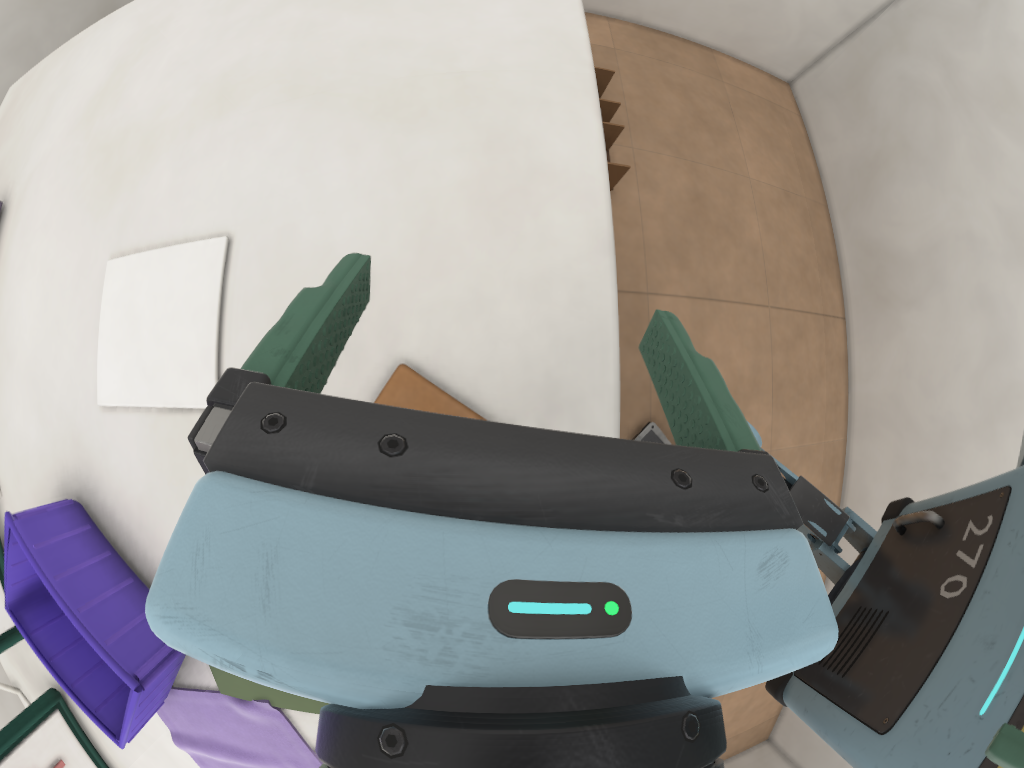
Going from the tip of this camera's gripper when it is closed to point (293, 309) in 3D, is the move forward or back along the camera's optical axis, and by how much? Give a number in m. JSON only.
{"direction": "back", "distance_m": 0.049}

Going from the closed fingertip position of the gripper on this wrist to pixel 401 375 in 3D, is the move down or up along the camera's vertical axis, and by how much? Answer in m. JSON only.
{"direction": "down", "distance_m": 0.026}

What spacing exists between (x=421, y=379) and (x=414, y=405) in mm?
19

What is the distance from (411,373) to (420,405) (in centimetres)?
2.3

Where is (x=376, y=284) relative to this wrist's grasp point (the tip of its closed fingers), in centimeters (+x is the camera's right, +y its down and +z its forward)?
(-10.0, -4.1, 12.5)

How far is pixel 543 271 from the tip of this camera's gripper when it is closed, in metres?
0.154

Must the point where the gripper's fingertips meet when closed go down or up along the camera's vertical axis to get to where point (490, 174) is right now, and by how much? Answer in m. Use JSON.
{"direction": "up", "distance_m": 0.134}

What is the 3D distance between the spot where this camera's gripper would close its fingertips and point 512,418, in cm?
15.0

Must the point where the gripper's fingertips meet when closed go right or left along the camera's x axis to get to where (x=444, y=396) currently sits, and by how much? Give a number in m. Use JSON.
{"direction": "left", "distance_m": 0.048}

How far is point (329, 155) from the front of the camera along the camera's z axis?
0.267 meters

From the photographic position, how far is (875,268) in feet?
3.444

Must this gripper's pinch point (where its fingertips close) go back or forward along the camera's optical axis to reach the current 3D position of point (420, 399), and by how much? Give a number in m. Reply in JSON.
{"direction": "forward", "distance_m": 0.122}

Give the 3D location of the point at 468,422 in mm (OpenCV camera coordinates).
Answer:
(-7, 6, 67)

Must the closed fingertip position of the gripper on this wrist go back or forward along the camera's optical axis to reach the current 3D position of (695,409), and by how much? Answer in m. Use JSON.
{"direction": "back", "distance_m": 0.035}

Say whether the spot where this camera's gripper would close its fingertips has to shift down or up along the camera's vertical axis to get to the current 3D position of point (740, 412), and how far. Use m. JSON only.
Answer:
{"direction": "down", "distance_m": 0.040}

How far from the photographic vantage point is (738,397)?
114.5 cm

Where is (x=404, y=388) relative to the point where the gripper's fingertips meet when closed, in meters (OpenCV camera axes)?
(-0.075, 0.035, 0.120)

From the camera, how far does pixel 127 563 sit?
0.234 m

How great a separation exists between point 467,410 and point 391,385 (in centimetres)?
5.6

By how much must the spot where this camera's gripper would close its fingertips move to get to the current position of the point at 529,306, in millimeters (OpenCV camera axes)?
(12, -25, 141)
